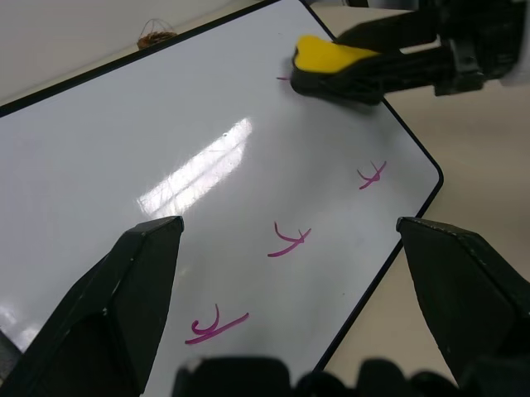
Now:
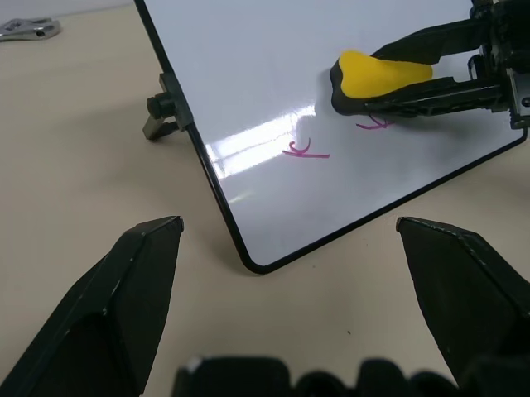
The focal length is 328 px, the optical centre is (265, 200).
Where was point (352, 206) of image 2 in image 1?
[296, 363]
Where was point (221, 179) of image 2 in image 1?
out of view
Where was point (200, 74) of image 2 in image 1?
[34, 300]
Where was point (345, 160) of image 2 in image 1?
[269, 309]
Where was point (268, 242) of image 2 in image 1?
out of view
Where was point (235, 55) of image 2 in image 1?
[80, 249]
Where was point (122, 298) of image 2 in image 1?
on the gripper
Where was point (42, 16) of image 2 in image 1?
out of view
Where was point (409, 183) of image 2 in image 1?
[349, 294]
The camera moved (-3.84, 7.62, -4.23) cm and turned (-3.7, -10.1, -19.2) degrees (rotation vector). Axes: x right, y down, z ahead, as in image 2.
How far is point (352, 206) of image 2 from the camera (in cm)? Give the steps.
Same point in image 1: (296, 363)
Lens distortion: small
With the camera's turn undone = (296, 363) rotated by (3.7, 10.1, 19.2) degrees = (301, 351)
Disparity in y = 351 - 206 = 145 px
Pixels from centre = 351 - 200 = 151 px
Depth = (focal length × move down - pixels from centre × move ahead) / disparity = (328 × 7.62 - 151 × (-4.23)) / 145 = (2499.36 - (-638.73)) / 145 = 3138.09 / 145 = 21.6 cm
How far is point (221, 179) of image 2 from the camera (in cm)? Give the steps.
Same point in image 1: out of view, so can't triangulate
Depth by eye ≈ 18.7 cm
